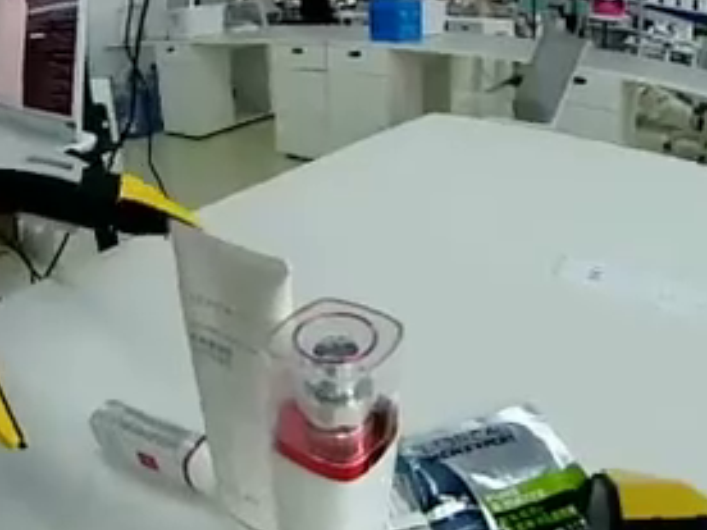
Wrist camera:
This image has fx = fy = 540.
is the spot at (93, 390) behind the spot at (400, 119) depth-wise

no

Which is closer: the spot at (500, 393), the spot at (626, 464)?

spot at (626, 464)

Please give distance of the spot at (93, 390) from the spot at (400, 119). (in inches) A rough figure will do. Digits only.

106

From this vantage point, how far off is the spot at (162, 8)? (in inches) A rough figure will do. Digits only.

137

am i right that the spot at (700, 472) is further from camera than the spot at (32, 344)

no

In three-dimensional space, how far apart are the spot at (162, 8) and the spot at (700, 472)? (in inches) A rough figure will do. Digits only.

162

